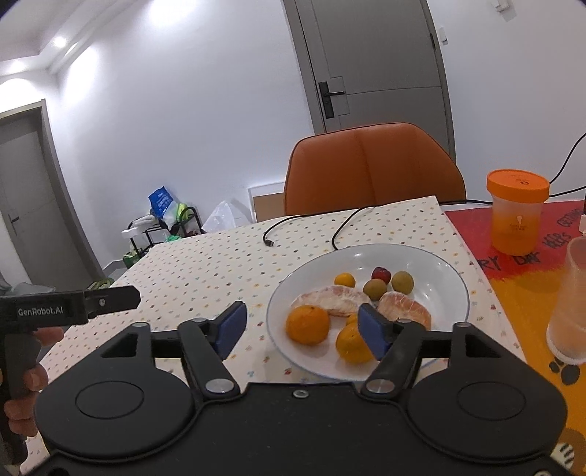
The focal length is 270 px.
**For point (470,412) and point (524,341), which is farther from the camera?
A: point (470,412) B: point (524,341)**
B

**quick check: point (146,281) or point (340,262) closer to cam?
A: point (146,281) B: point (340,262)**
B

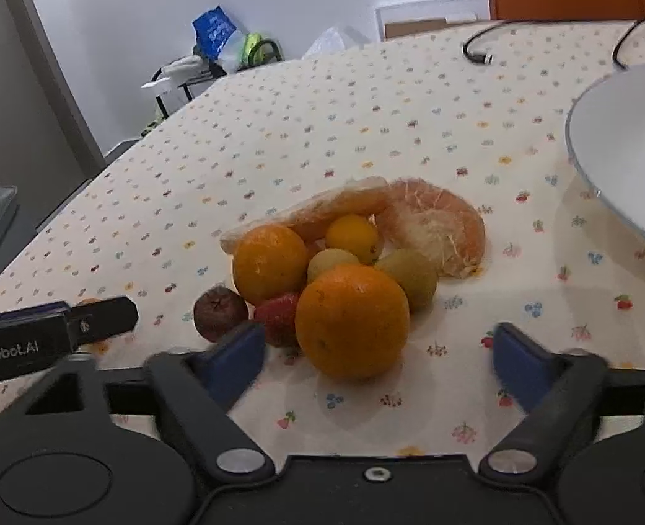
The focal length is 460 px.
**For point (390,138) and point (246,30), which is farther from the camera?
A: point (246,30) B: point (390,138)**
A

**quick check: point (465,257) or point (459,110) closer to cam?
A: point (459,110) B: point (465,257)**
B

